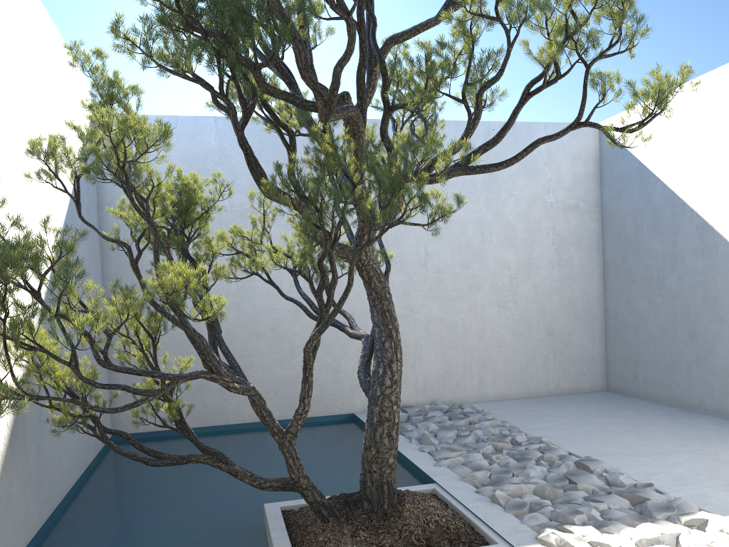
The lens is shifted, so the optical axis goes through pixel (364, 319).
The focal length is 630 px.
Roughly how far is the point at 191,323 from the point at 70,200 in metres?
1.59

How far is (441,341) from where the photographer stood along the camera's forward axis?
20.1 feet

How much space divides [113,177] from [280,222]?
3582 mm

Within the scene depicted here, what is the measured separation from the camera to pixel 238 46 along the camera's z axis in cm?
207

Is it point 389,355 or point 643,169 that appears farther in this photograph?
point 643,169

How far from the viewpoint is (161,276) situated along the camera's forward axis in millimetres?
2102

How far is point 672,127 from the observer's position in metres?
5.43

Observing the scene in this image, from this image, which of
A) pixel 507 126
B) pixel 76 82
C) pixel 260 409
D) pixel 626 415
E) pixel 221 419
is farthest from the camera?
pixel 221 419

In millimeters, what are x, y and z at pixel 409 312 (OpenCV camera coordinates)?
(434, -66, 6046)

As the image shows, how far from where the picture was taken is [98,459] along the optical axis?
4.82m

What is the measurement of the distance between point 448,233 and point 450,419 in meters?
1.82

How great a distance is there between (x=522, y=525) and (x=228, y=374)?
1540 mm

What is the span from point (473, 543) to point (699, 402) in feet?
11.2

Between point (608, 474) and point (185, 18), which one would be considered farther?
point (608, 474)

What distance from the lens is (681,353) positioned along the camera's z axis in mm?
5471

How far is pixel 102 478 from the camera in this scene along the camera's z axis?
4274 mm

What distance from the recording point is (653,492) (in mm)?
3247

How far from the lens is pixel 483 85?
6.88ft

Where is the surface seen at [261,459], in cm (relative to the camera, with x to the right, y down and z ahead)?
(-75, 102, 461)

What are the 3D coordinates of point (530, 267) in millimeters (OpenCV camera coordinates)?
(1669, -519, 6322)

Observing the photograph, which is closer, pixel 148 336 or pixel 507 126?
pixel 507 126

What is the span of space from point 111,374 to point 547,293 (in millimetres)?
4208

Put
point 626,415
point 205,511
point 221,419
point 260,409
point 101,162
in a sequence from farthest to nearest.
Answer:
1. point 221,419
2. point 626,415
3. point 205,511
4. point 260,409
5. point 101,162
